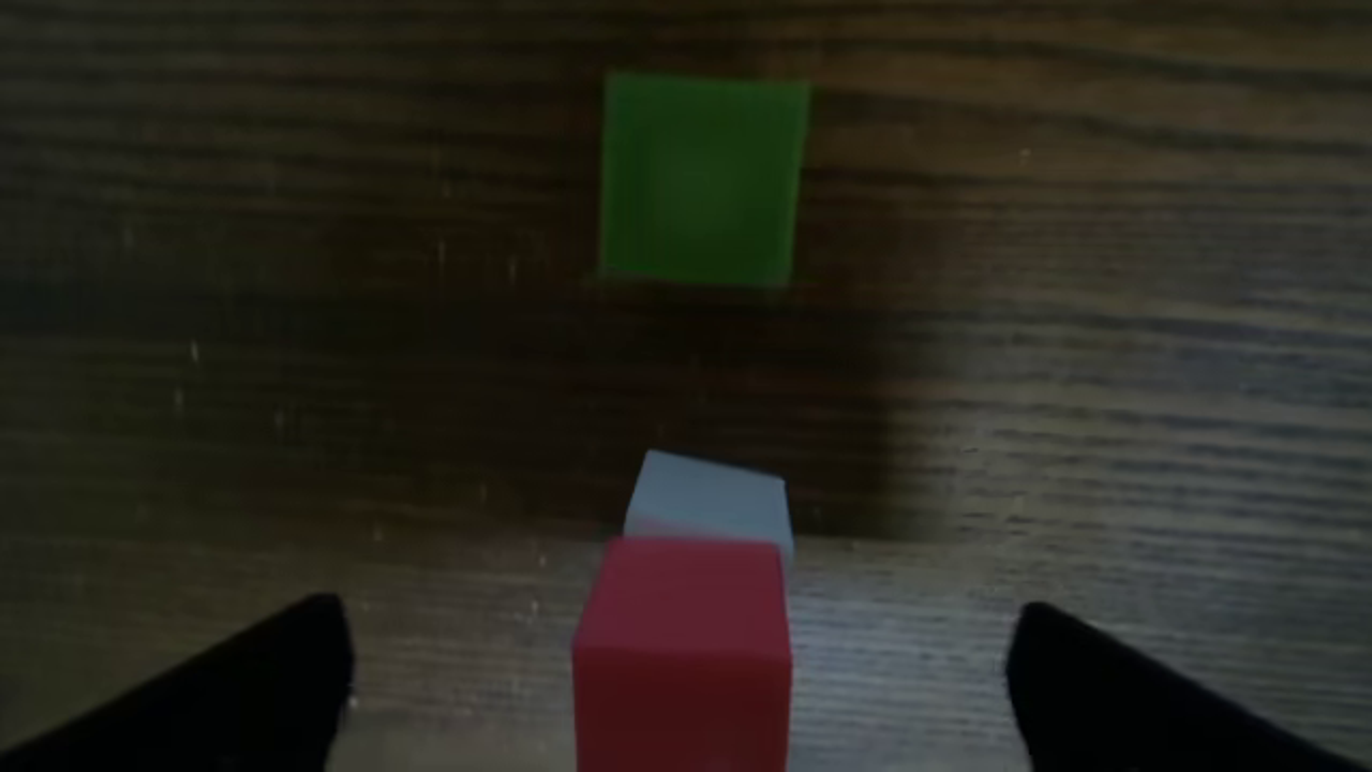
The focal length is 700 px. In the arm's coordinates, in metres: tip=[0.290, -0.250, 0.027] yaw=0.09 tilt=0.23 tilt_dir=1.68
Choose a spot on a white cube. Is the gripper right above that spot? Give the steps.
White cube: at (708, 509)
Going straight down, the gripper lands at: (671, 645)
Gap right in the image ≈ 0.004 m
Gap up in the image ≈ 0.013 m
Image right, in the arm's axes = (cos(yaw), sin(yaw)) = (cos(0.09), sin(0.09)) = (0.996, 0.090)
Image up, in the arm's axes = (-sin(yaw), cos(yaw)) = (-0.090, 0.996)
Move = gap right * image right + gap up * image up = 0.004 * (0.996, 0.090) + 0.013 * (-0.090, 0.996) = (0.003, 0.013) m
New position = tip + move = (0.290, -0.250) + (0.003, 0.013) = (0.293, -0.237) m
Distance to move = sqrt(0.003^2 + 0.013^2) = 0.013 m
Lined up (within 0.02 m)? 0.013 < 0.02, so yes
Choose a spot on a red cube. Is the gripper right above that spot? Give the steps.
Red cube: at (682, 652)
Going straight down, the gripper lands at: (671, 645)
Gap right in the image ≈ 0.002 m
Gap up in the image ≈ 0.010 m
Image right, in the arm's axes = (cos(yaw), sin(yaw)) = (cos(0.09), sin(0.09)) = (0.996, 0.090)
Image up, in the arm's axes = (-sin(yaw), cos(yaw)) = (-0.090, 0.996)
Move = gap right * image right + gap up * image up = 0.002 * (0.996, 0.090) + 0.010 * (-0.090, 0.996) = (0.001, 0.010) m
New position = tip + move = (0.290, -0.250) + (0.001, 0.010) = (0.291, -0.240) m
Distance to move = sqrt(0.001^2 + 0.010^2) = 0.010 m
Lined up (within 0.02 m)? 0.010 < 0.02, so yes
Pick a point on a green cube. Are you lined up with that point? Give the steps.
Green cube: at (706, 176)
Going straight down, the gripper lands at: (671, 645)
Gap right in the image ≈ 0.004 m
Gap up in the image ≈ 0.063 m
Image right, in the arm's axes = (cos(yaw), sin(yaw)) = (cos(0.09), sin(0.09)) = (0.996, 0.090)
Image up, in the arm's axes = (-sin(yaw), cos(yaw)) = (-0.090, 0.996)
Move = gap right * image right + gap up * image up = 0.004 * (0.996, 0.090) + 0.063 * (-0.090, 0.996) = (-0.002, 0.063) m
New position = tip + move = (0.290, -0.250) + (-0.002, 0.063) = (0.288, -0.187) m
Distance to move = sqrt((-0.002)^2 + 0.063^2) = 0.063 m
Lined up (within 0.02 m)? 0.063 >= 0.02, so no
